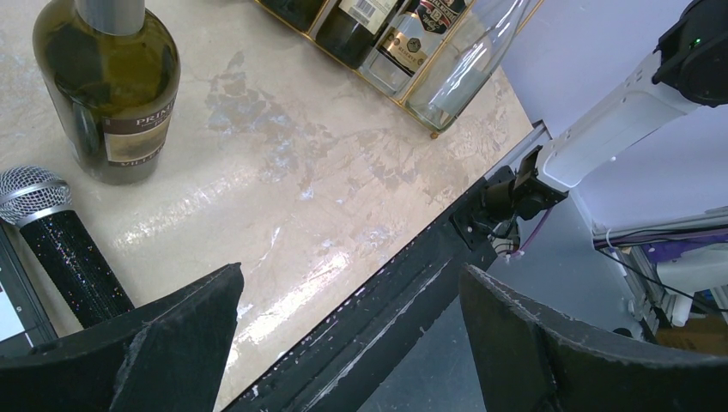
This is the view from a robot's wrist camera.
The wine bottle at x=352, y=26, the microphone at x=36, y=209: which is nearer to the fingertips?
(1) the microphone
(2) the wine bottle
1
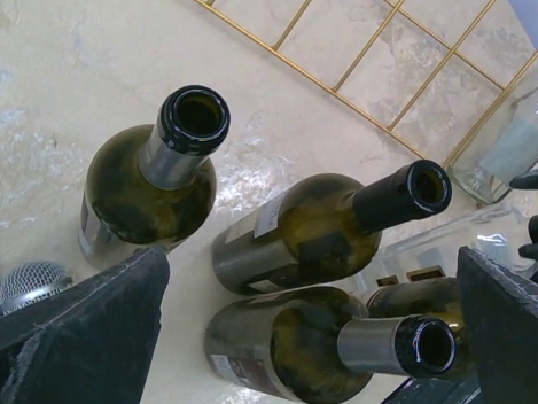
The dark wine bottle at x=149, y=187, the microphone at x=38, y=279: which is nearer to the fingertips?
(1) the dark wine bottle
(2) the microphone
1
